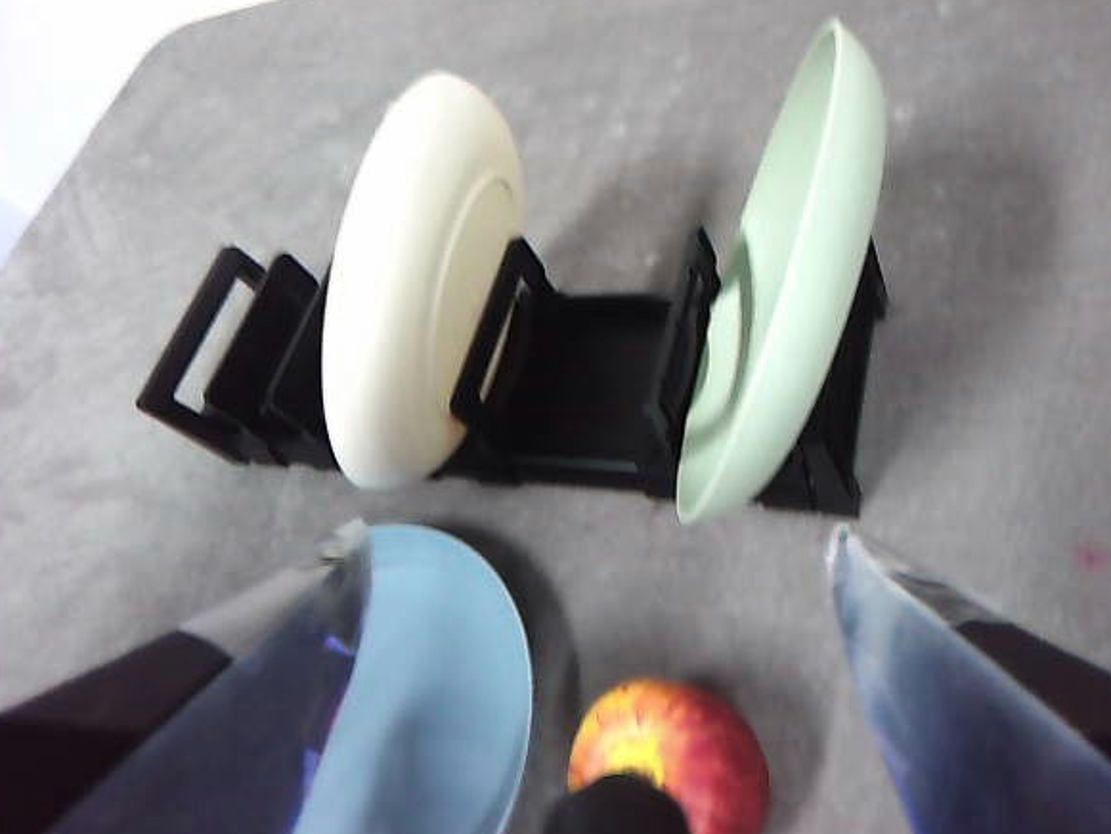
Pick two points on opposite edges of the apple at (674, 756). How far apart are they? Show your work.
Real size ≈ 7.1 cm
Opposite edges: (587, 716), (769, 800)
Size in pixels = √((769 − 587)² + (800 − 716)²) = 200 px
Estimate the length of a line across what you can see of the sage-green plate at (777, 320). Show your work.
Real size ≈ 15.8 cm
Opposite edges: (714, 513), (864, 53)
Size in pixels = √((864 − 714)² + (513 − 53)²) = 484 px
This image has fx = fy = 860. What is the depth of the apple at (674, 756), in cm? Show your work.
Depth = focal length × real size ÷ size in pixels = 860 × 7.1 ÷ 200 = 30.5 cm
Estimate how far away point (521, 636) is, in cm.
39.1
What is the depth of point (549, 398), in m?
0.477
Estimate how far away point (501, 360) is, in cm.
46.4
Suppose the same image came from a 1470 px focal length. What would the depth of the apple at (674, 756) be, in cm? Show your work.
Depth = focal length × real size ÷ size in pixels = 1470 × 7.1 ÷ 200 = 52.2 cm
